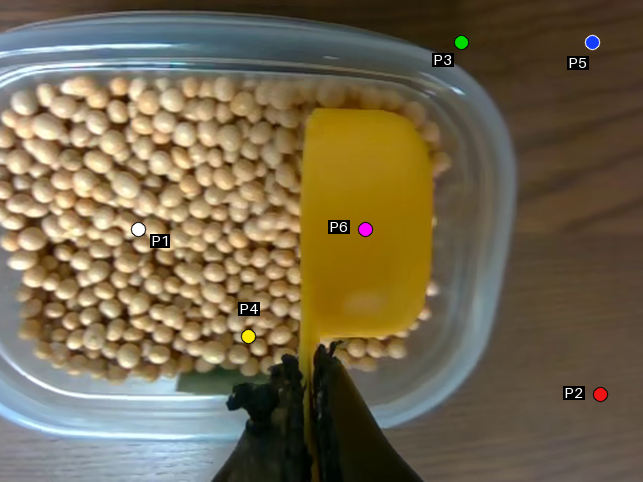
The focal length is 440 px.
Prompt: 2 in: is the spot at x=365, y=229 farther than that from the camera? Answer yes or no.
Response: yes

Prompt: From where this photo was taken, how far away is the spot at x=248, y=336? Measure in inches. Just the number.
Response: 5.7

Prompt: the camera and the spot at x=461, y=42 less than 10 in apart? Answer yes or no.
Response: yes

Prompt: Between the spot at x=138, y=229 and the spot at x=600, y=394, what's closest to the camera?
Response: spot at x=138, y=229

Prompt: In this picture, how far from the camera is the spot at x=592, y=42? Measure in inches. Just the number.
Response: 7.3

